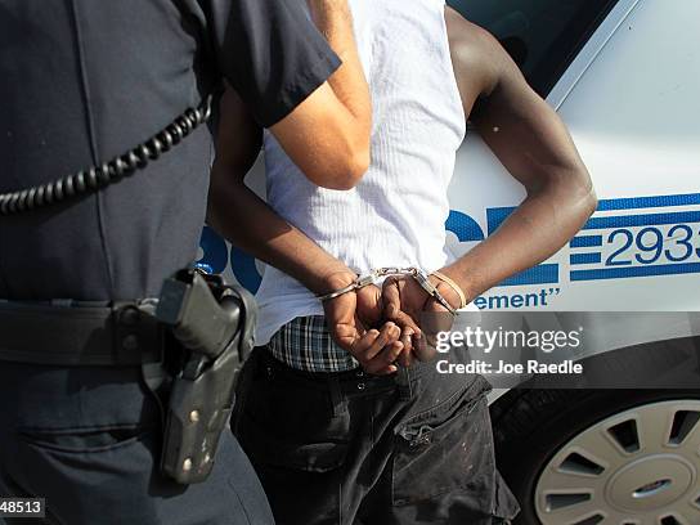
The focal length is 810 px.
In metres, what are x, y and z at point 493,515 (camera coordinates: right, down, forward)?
(0.28, 0.50, 1.60)

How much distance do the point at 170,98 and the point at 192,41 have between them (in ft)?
0.24

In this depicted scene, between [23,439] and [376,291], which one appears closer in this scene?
[23,439]

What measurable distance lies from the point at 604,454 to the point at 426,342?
70 centimetres

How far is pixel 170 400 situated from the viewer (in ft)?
3.47

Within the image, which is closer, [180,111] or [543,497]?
[180,111]

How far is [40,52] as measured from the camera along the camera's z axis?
0.95m

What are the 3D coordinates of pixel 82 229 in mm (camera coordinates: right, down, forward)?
(-330, -41, 1007)

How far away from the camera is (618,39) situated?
1647 millimetres

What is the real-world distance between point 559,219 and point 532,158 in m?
0.13

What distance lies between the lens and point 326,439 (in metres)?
1.49

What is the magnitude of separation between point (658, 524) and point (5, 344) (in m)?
1.60

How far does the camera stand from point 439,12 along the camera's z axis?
1.44m

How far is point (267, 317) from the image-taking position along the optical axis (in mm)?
1458

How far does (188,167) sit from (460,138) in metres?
0.58

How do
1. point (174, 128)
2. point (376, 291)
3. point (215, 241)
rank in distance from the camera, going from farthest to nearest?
point (215, 241), point (376, 291), point (174, 128)

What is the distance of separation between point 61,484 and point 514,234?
2.90 feet

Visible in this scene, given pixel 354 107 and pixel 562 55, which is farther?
pixel 562 55

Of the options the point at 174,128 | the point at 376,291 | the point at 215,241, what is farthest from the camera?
the point at 215,241

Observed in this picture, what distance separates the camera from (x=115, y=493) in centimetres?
107

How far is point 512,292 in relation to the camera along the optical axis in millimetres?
1645

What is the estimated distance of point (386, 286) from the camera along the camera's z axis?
137 centimetres

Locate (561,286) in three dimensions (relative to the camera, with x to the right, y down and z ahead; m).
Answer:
(0.43, 0.05, 1.67)
